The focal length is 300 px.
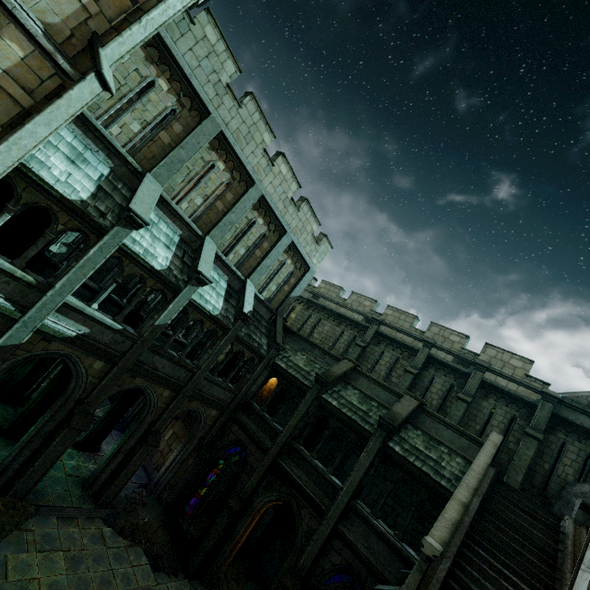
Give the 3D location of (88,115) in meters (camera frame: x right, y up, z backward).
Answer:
(-6.23, 5.40, -8.88)

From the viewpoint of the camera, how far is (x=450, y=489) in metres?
10.2

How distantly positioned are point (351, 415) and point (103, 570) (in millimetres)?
10127

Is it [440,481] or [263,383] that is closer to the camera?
[440,481]

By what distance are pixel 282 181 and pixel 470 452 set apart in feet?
46.7

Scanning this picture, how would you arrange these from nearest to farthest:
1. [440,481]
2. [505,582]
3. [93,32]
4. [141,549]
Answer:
1. [93,32]
2. [505,582]
3. [440,481]
4. [141,549]

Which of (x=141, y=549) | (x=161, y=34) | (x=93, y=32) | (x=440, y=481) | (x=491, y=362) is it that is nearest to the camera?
(x=93, y=32)

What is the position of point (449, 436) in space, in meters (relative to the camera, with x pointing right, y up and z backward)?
(6.32, -5.79, -12.08)

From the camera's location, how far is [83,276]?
8.94m

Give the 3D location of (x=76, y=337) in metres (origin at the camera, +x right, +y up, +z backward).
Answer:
(-6.96, -1.36, -9.38)

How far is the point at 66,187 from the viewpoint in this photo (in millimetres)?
8180

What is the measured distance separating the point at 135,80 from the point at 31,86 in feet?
13.7

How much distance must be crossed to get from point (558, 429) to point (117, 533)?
61.9ft

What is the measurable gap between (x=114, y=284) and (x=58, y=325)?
1.98 meters

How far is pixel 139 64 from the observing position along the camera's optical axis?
9477 millimetres

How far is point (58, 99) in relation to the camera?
639 cm

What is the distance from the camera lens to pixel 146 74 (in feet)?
31.7

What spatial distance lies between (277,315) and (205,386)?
5530mm

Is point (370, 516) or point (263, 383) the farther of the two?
point (263, 383)

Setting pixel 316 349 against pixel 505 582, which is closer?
pixel 505 582

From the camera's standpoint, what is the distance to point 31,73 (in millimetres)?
6164

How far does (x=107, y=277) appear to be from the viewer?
14891mm

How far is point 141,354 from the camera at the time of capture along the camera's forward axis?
10984 mm
